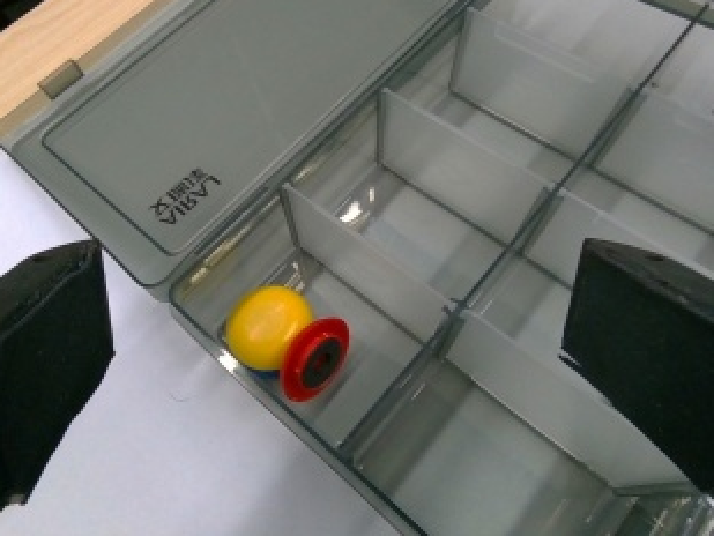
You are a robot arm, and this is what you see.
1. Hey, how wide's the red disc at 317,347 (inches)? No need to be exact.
1
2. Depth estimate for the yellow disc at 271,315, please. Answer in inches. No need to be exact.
6
